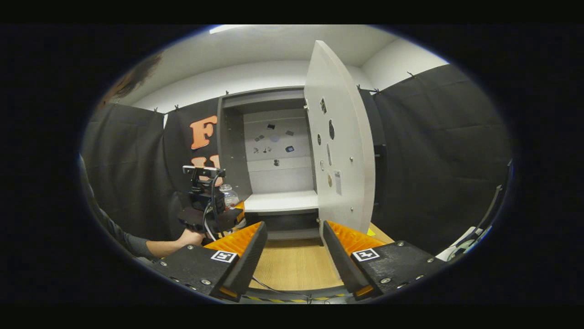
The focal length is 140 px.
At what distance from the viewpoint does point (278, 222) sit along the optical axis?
2.835ft

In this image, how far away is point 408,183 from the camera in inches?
31.59

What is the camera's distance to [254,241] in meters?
0.104

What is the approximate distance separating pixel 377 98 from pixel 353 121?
125.5 centimetres

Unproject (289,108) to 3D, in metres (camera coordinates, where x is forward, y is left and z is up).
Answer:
(0.724, 0.017, 0.450)

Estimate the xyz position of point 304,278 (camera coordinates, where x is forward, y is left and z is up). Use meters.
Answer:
(0.420, -0.051, -0.501)

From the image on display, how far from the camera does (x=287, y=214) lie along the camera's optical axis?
96.8 centimetres

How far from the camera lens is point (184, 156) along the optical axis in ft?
2.684

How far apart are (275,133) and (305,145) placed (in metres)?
0.208

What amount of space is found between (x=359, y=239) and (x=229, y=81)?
1.611 m

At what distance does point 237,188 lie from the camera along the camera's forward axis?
0.661 meters

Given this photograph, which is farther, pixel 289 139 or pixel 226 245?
pixel 289 139

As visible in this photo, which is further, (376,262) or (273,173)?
(273,173)

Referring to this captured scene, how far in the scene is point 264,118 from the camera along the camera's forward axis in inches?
31.37

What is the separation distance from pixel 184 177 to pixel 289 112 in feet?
3.338

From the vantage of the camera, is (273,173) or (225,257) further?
(273,173)

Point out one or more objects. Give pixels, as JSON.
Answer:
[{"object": "white cabinet door", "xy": [340, 151]}]

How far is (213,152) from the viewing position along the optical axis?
87.1cm
